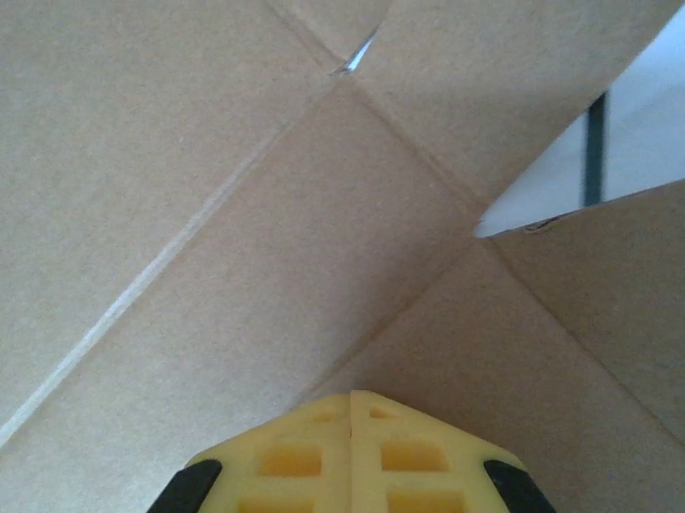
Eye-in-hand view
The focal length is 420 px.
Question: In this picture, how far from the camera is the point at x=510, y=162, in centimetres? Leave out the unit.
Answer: 9.0

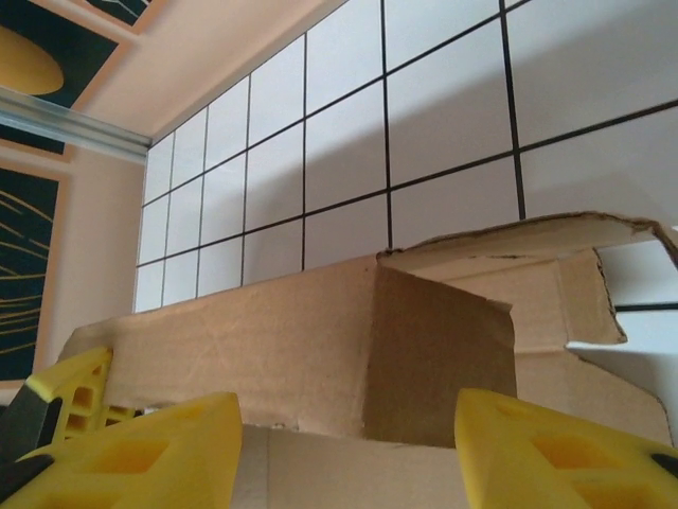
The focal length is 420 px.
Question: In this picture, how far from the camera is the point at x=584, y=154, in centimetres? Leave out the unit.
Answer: 23.2

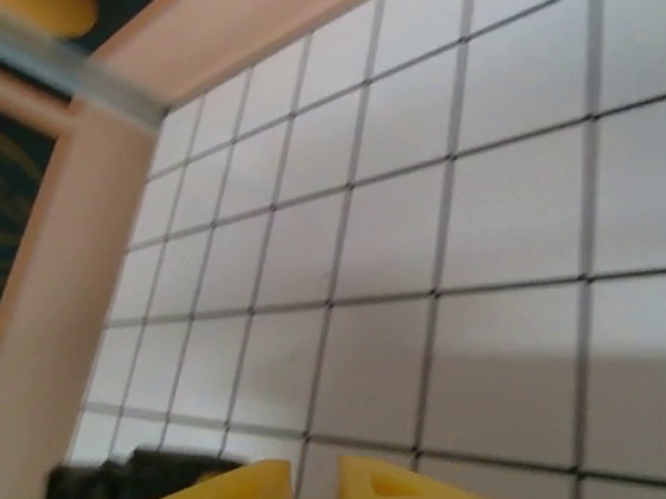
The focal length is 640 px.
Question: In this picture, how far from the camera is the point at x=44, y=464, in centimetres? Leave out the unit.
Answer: 74.3

